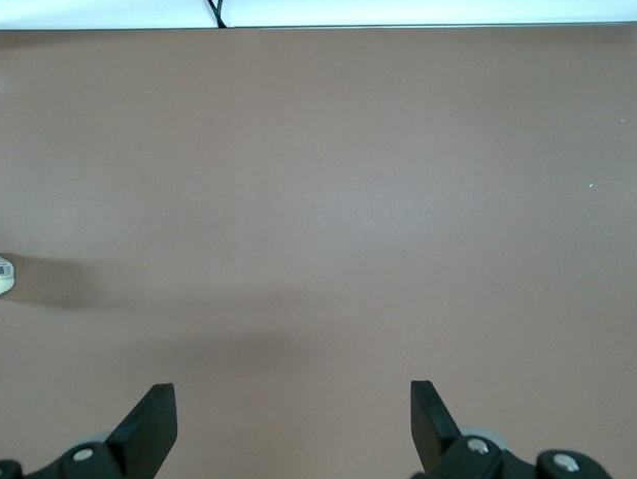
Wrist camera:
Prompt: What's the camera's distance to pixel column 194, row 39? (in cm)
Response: 64.3cm

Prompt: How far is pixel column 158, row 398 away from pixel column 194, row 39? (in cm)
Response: 65.0cm

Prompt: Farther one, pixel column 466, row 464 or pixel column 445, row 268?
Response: Pixel column 445, row 268

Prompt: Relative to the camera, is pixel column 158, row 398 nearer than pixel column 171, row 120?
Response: Yes

